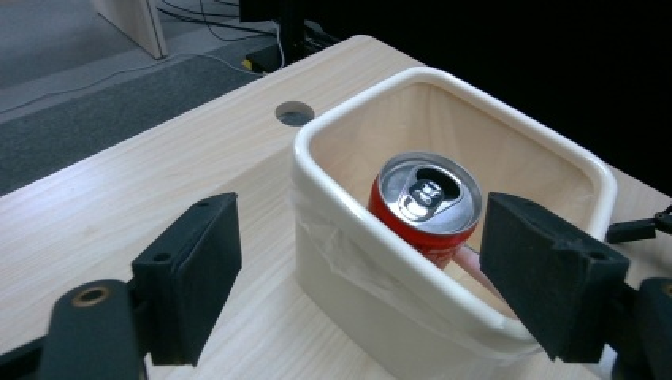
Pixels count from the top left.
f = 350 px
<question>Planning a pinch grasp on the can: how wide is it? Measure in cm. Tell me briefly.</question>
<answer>A gripper closing on the can needs an opening of about 5.5 centimetres.</answer>
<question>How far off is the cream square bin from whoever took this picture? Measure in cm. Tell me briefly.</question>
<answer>Measured from the camera, the cream square bin is 17.4 centimetres away.</answer>
